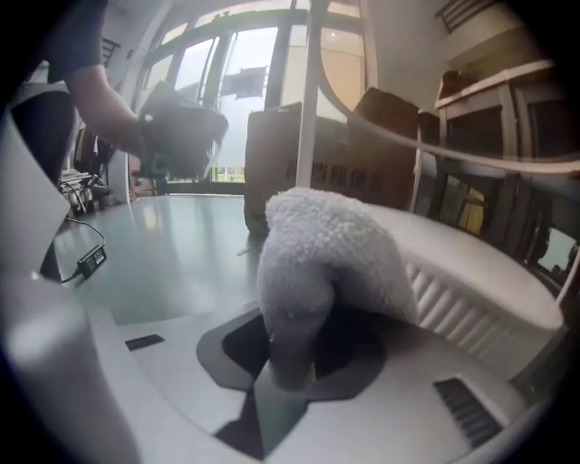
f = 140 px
Prompt: Identify the one closer to the camera: point (238,128) or point (285,176).
Response: point (285,176)

Prompt: How far is point (261,174) to point (191,266)? [metres] Number only.
Response: 0.379

Prompt: I'd like the distance from the camera to point (285,135). [metres] Number only.
Response: 0.427

Prompt: Tell me the distance between point (225,159) and point (285,135). [metres] Number only.
Response: 1.291

Prompt: I want to know how far point (191,266) is from the camera. [metres] Number only.
Response: 0.309

